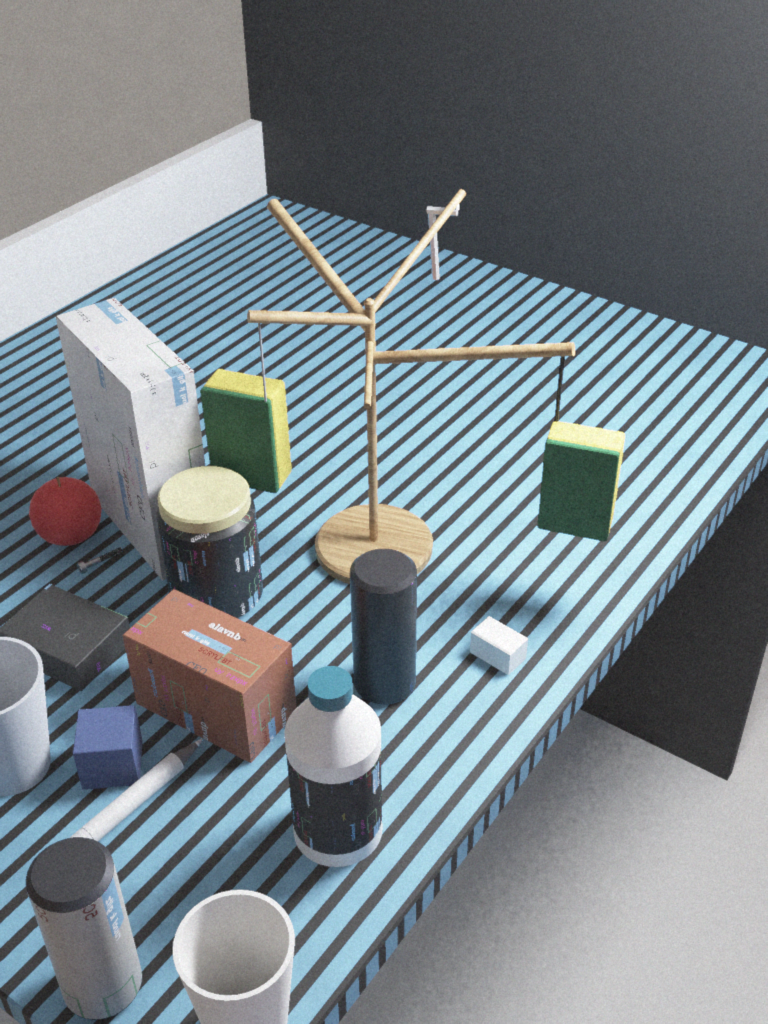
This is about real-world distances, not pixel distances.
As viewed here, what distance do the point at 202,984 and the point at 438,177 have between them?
3.679 ft

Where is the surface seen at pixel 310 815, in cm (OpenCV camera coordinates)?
(-5.2, 21.6, 85.6)

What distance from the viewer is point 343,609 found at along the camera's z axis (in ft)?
3.607

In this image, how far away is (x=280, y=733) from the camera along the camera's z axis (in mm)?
987

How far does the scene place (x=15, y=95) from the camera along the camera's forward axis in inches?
164.89

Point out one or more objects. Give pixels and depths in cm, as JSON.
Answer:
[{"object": "bolt", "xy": [97, 560], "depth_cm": 114.3}, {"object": "can", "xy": [85, 926], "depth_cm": 72.8}]

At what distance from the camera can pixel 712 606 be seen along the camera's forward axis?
5.587 feet

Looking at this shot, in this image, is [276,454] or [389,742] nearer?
[389,742]

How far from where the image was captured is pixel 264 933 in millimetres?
768

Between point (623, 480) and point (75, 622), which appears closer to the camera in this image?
point (75, 622)

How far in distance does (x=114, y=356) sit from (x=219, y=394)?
0.322 feet

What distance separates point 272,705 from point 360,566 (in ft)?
0.436

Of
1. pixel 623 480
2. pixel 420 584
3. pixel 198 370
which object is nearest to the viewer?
pixel 420 584

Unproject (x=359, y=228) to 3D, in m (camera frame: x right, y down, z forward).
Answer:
(-0.035, -0.400, 1.698)

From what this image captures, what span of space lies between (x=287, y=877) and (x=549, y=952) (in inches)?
35.14

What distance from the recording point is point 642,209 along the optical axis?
1437 mm

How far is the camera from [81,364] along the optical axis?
3.559ft

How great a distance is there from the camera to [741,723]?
1791mm
